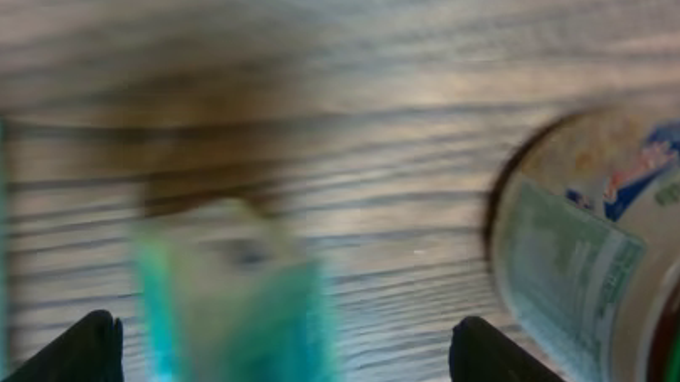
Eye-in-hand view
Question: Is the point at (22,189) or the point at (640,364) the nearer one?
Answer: Of the two, the point at (22,189) and the point at (640,364), the one nearest the camera is the point at (640,364).

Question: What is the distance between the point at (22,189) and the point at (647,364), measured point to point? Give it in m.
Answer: The actual distance between the point at (22,189) and the point at (647,364) is close to 0.128 m.

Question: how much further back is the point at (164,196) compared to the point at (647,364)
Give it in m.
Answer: The front-to-back separation from the point at (647,364) back to the point at (164,196) is 0.036 m.

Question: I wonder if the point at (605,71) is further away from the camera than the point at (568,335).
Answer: Yes.

